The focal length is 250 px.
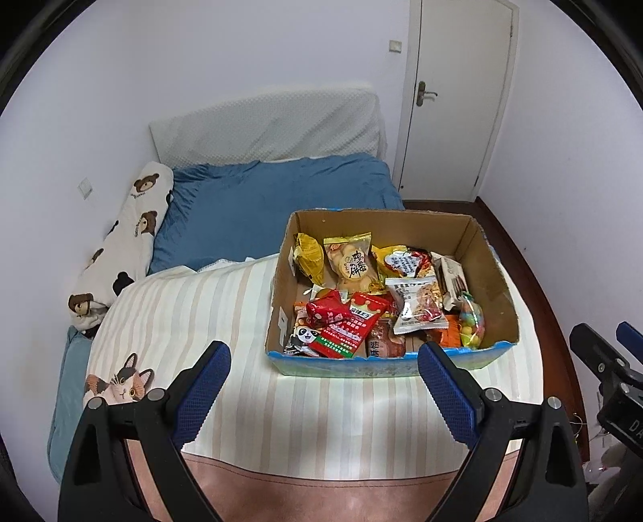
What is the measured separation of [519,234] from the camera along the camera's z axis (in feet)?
5.24

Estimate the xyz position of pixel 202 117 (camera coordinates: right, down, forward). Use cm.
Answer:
(-84.1, -107.1, 134.7)

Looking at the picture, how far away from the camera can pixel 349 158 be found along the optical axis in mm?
1835

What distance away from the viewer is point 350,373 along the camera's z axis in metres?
0.34

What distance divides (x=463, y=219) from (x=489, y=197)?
212.3 cm

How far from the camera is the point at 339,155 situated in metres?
1.86

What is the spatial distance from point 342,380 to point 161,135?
6.220ft

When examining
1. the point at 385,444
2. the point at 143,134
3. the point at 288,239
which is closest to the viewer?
the point at 385,444

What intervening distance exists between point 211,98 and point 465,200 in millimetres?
2508

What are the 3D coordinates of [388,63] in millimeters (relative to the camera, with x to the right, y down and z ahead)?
(524, -1630, 1386)

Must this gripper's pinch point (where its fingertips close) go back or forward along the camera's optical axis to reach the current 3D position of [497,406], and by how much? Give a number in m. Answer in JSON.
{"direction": "back", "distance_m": 0.072}

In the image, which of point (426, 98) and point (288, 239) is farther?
point (426, 98)

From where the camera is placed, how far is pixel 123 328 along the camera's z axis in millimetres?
390

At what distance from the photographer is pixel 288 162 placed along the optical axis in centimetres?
175.5

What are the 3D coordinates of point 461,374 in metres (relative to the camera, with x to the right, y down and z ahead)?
(0.057, 0.043, 0.082)

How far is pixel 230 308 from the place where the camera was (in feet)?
1.42

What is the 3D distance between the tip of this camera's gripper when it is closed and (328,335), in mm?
237

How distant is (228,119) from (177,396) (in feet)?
6.14

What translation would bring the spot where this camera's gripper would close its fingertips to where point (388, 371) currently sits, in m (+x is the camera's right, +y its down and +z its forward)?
(0.095, 0.110, 0.188)

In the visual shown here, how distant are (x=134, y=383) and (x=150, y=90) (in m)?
1.85

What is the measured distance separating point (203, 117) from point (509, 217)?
2607mm

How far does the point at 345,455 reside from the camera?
11.26 inches

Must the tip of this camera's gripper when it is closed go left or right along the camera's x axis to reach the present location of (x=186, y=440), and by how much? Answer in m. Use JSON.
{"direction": "left", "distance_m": 0.048}

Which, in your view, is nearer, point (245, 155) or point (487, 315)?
point (487, 315)

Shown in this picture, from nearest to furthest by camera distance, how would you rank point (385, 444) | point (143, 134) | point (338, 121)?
1. point (385, 444)
2. point (143, 134)
3. point (338, 121)

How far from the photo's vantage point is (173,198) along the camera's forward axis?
1.32 meters

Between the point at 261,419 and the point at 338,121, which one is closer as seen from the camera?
the point at 261,419
